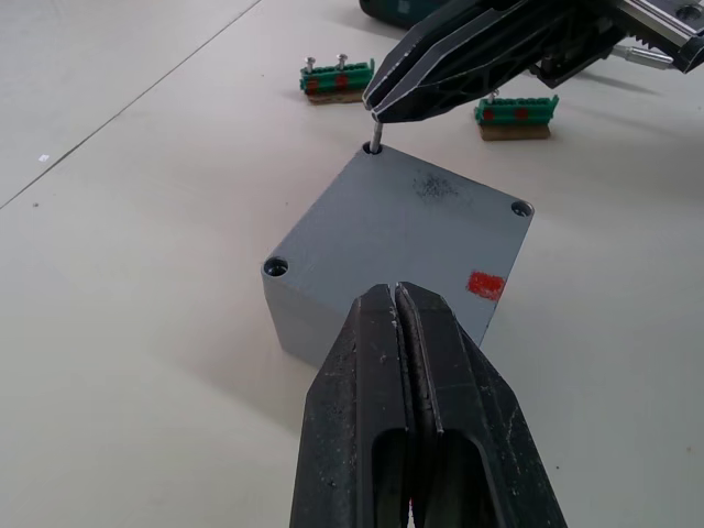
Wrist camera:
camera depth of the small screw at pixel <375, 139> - 16.9 centimeters.
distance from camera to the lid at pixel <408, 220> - 15.2 centimeters.
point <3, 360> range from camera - 17.2 centimeters.
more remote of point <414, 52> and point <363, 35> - Point <363, 35>.
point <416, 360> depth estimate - 6.9 centimeters.
